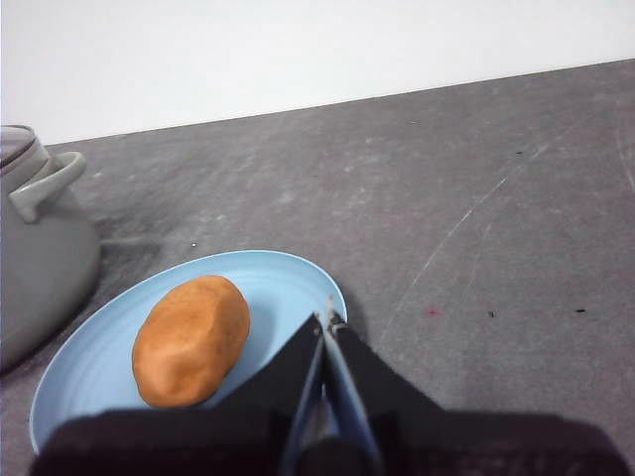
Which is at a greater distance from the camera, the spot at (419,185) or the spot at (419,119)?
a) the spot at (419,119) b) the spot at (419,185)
a

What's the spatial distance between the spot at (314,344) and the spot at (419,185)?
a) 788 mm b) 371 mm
b

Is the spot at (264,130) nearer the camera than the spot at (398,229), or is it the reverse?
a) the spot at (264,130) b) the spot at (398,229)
b

